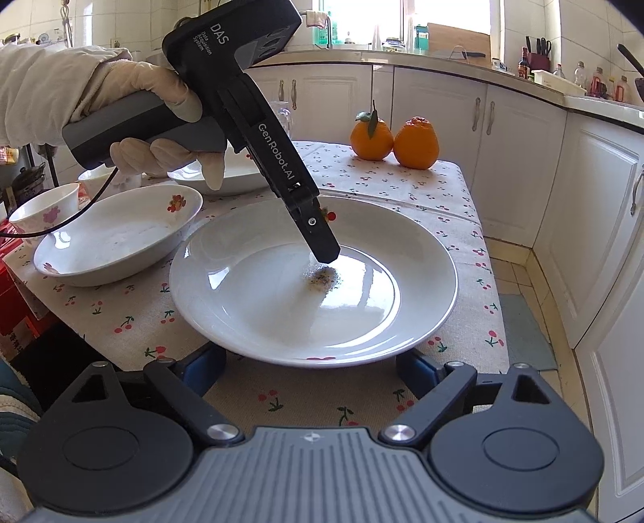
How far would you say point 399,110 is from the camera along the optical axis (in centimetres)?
104.0

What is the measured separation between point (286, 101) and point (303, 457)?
1389 millimetres

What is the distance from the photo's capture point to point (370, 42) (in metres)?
1.264

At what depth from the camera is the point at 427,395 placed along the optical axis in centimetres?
7.1

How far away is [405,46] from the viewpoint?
116.9 cm

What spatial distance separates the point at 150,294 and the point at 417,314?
0.597 feet

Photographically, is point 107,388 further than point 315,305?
No

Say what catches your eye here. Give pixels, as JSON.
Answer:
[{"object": "small flowered bowl", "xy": [48, 209]}]

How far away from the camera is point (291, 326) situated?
154mm

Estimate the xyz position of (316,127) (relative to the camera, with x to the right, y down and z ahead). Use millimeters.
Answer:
(20, -653, 1207)

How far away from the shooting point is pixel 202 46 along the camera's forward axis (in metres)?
0.129

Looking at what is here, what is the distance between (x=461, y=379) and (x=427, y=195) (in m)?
0.344

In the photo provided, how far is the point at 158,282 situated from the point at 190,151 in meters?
0.101

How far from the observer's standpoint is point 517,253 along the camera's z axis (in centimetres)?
116.7

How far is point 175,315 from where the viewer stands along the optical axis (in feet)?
0.601

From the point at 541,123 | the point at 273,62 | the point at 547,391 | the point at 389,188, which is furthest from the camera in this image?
the point at 273,62

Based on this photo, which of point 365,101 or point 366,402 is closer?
point 366,402

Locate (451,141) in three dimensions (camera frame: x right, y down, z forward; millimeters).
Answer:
(566, -544, 1029)
